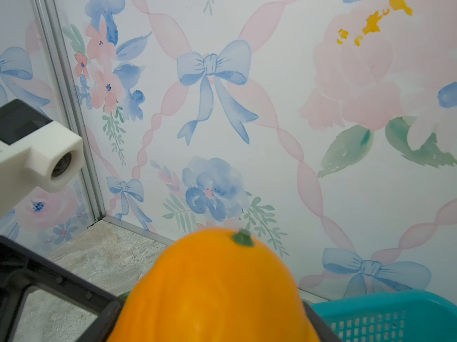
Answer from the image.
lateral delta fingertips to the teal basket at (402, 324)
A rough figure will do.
right: 25 cm

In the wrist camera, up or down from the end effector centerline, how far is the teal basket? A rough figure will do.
down: 21 cm

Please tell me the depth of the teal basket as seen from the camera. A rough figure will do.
31 cm

